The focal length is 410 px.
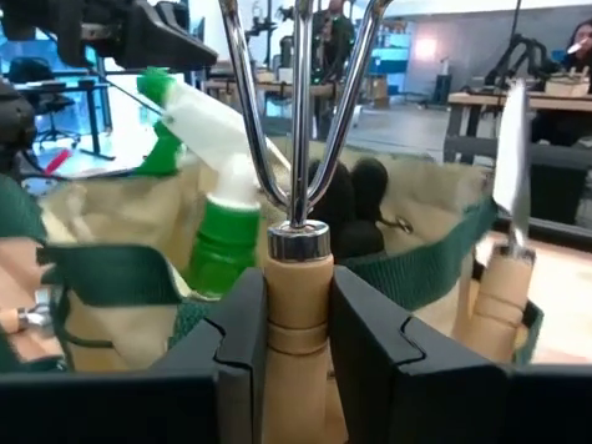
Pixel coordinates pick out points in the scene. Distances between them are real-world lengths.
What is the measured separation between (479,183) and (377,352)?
12.9cm

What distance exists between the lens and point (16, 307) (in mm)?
315

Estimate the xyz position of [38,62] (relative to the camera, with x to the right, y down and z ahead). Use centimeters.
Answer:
(-261.6, -161.3, 387.2)

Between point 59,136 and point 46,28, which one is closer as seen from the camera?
point 46,28

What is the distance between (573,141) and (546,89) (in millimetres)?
398

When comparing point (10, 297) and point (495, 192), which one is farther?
point (10, 297)

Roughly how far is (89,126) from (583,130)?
4.529 metres

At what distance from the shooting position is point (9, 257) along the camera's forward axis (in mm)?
394

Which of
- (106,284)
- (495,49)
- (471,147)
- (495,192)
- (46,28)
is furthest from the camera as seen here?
(495,49)

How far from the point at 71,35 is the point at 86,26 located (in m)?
0.024

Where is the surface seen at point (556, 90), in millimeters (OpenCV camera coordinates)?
(1729, -877, 2811)

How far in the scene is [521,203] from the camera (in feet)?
0.526

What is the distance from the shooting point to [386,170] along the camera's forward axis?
20.8 cm

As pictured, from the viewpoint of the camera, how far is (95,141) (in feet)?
14.477

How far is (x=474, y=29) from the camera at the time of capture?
4159 mm

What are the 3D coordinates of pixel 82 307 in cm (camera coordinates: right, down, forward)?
(-6.5, 2.6, 11.8)

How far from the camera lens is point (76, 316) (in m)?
0.121

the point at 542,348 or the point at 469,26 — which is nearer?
the point at 542,348

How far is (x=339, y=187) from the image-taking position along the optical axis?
189mm

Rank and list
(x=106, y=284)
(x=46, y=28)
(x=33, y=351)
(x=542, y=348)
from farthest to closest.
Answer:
(x=46, y=28), (x=542, y=348), (x=33, y=351), (x=106, y=284)

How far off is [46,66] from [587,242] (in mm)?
4787

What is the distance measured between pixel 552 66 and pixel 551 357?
3314 mm

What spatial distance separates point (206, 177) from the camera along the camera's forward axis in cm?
19.4
